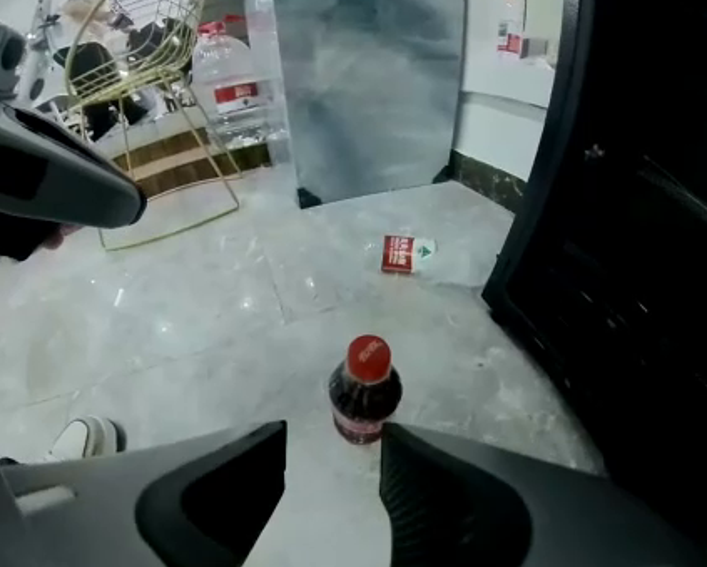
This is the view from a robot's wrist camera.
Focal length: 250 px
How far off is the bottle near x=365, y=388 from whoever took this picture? Around 17.0 centimeters
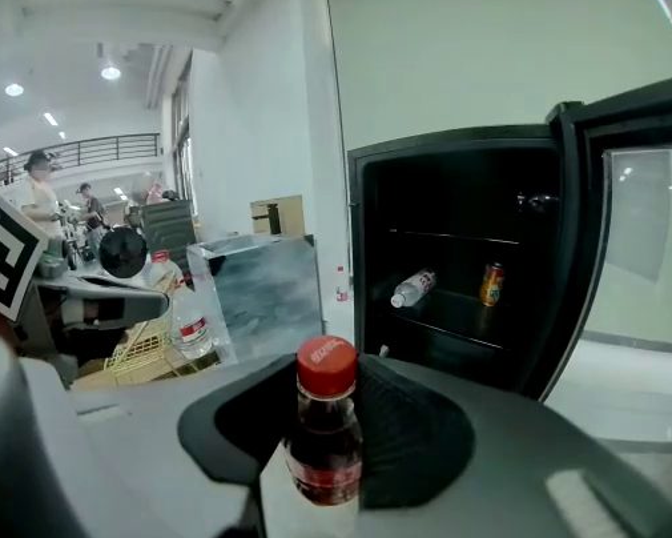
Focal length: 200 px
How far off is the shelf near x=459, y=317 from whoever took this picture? Around 45.7 centimeters
